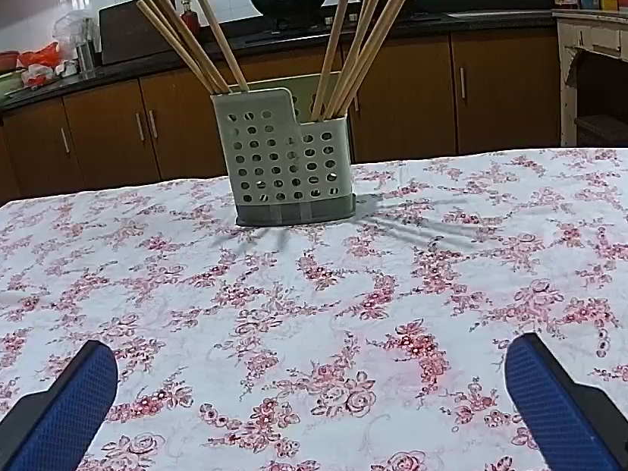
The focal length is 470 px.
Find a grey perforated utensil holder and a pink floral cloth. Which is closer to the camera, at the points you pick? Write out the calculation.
Grey perforated utensil holder: pixel (290, 164), depth ≈ 47.3 cm
Pink floral cloth: pixel (315, 438), depth ≈ 23.8 cm
Comparison: 23.8 < 47.3
Answer: pink floral cloth
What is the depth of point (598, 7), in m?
1.681
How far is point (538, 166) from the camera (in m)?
0.562
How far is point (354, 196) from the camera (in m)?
0.506
